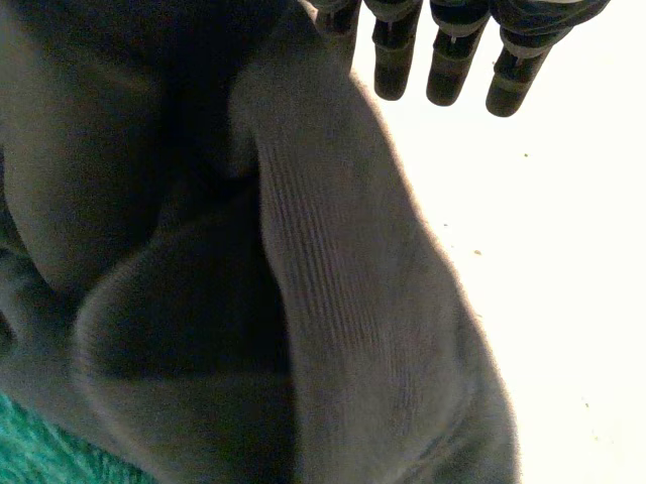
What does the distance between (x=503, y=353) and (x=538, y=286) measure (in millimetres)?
95

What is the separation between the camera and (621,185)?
50.3cm

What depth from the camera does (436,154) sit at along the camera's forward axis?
522 mm

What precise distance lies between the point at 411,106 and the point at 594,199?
262 millimetres

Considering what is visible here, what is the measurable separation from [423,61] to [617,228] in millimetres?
330

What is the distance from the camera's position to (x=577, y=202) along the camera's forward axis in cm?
50.5

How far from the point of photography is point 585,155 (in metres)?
0.51

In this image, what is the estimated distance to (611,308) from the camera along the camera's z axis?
0.49 metres

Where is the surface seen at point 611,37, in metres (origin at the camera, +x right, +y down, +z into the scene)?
(0.386, -0.266, 0.522)

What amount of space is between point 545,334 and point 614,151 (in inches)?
9.92

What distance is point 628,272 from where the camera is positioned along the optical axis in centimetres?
49.3

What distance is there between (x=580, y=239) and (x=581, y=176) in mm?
81

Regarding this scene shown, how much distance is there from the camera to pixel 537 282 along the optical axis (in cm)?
49.9

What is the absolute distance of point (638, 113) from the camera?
0.51 meters

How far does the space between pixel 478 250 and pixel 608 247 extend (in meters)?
0.16

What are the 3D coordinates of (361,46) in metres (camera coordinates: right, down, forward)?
(0.058, -0.261, 0.537)

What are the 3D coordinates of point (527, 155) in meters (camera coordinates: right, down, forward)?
(0.271, -0.108, 0.514)

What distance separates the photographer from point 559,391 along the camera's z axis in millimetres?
485
